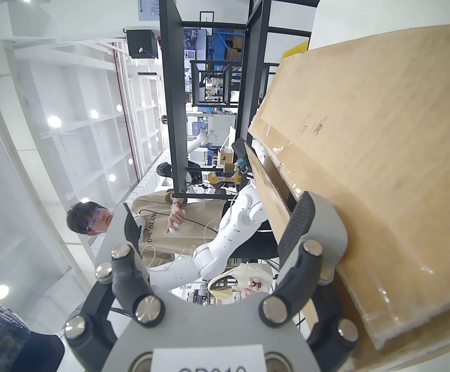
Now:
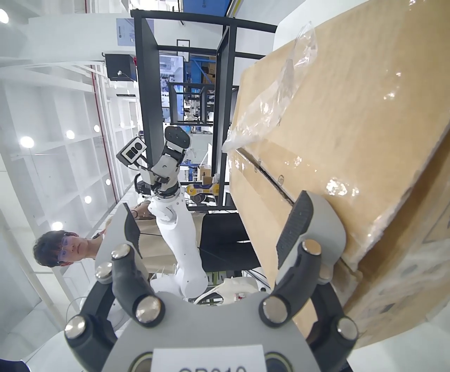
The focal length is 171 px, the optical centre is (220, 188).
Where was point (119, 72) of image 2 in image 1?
[141, 49]
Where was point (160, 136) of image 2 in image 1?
[183, 119]
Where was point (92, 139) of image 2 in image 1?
[115, 118]
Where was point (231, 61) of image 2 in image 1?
[263, 37]
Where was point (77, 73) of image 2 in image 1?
[99, 51]
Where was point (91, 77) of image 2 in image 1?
[113, 55]
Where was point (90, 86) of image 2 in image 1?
[112, 64]
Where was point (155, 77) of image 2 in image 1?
[180, 56]
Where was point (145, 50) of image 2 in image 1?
[170, 28]
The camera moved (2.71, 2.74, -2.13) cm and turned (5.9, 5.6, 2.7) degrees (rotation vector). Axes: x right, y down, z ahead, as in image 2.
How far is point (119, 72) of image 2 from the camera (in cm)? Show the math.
In image 1: (141, 49)
Lens distortion: too large to triangulate
Depth ≈ 286.5 cm
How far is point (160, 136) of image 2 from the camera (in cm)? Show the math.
In image 1: (183, 119)
Lens distortion: small
With the camera's turn undone = (183, 119) rotated by (-5.9, -5.6, -2.7) degrees = (164, 139)
Parallax in x = 164 - 160 = 4 px, too small to triangulate
Depth ≈ 81.8 cm
